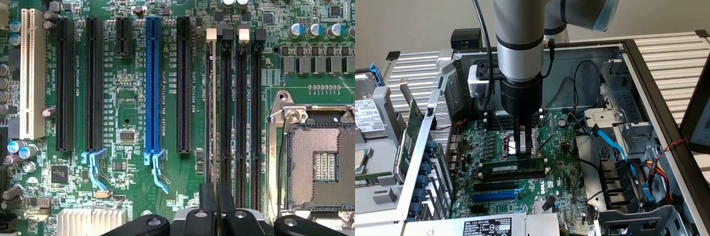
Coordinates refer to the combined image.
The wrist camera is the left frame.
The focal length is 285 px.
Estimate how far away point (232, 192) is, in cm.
19.1
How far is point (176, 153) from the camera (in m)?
0.195
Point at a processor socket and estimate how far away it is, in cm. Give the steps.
Pixel: (324, 163)
Edges: (324, 124), (324, 209)
Size in pixels = 209 - 124 = 85 px
Real size: about 5.7 cm
Depth = focal length * real size / size in pixels = 285 * 5.7 / 85 = 19.1 cm
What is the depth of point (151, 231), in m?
0.088
